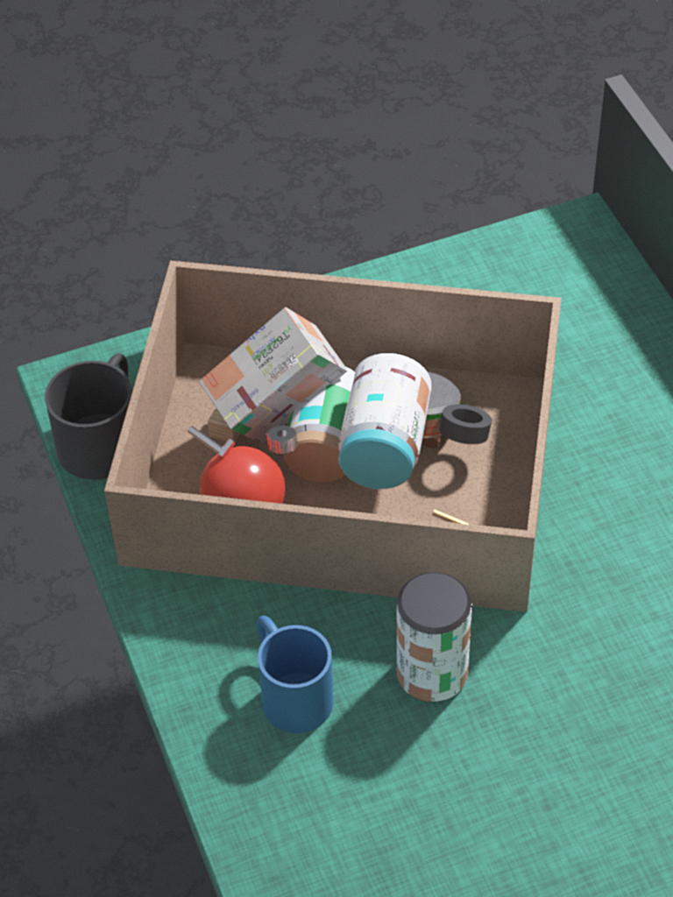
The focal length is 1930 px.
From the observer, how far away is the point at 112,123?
130.33 inches

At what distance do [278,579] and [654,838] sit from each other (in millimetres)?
434

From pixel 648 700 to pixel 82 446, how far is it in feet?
1.979

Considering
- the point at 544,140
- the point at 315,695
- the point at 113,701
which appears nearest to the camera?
the point at 315,695

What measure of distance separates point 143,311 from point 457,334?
44.56 inches

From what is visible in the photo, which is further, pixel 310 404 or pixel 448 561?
pixel 310 404

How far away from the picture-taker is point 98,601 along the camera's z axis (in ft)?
8.833

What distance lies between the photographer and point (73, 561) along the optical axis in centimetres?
273.6

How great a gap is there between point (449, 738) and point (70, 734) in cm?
92.6

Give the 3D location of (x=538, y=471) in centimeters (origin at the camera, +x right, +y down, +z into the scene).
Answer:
(18.8, 2.2, 180.0)

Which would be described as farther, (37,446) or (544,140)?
(544,140)

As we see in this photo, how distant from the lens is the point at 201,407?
79.17 inches

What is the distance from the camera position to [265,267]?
10.133 feet

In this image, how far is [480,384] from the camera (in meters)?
2.022

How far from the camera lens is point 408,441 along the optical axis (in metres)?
1.819

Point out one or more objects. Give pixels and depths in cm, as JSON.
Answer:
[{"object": "mug", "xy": [294, 667], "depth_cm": 179.7}, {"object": "can", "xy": [433, 636], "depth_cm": 169.6}]

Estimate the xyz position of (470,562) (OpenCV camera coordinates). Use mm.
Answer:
(124, 106, 1798)

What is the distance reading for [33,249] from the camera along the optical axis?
312.6 centimetres
